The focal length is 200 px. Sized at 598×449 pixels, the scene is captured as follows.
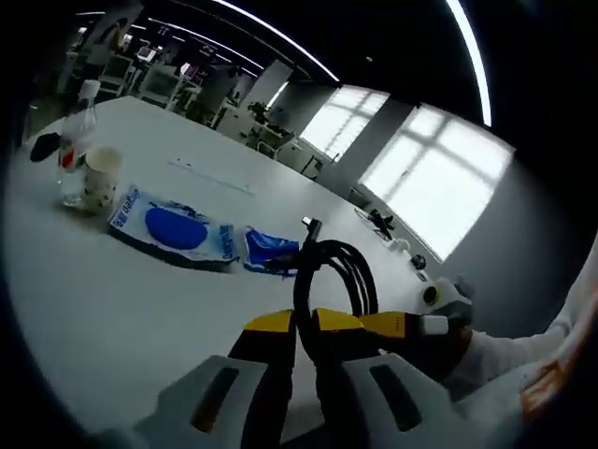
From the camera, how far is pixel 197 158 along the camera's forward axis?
0.520 m

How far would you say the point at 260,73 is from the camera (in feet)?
15.079

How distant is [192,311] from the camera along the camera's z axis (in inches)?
7.51

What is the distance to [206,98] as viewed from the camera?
2.038 m

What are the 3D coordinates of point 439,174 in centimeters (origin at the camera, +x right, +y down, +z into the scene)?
(171.9, -61.2, 203.7)

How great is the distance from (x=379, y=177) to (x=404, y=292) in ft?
7.760

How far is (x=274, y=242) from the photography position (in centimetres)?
39.7

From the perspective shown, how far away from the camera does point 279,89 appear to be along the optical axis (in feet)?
16.314

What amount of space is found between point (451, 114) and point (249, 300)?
10.755 ft

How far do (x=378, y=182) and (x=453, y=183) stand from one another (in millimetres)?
1138

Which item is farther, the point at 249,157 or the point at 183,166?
the point at 249,157

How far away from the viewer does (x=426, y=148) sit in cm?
224.6

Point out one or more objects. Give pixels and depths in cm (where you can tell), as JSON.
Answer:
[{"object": "black coiled cable", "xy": [333, 282]}, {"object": "tabletop", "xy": [112, 299]}, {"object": "paper cup", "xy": [98, 179]}, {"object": "small blue packet", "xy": [271, 253]}, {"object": "flat blue pouch", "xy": [173, 230], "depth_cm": 25.3}]

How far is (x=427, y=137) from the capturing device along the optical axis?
2.253 meters

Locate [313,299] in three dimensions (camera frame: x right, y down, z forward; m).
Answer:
(0.016, 0.148, 0.357)

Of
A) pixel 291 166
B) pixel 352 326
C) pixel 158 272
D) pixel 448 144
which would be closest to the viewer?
pixel 352 326

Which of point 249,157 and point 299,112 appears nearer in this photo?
point 249,157

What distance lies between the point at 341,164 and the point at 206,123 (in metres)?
2.335
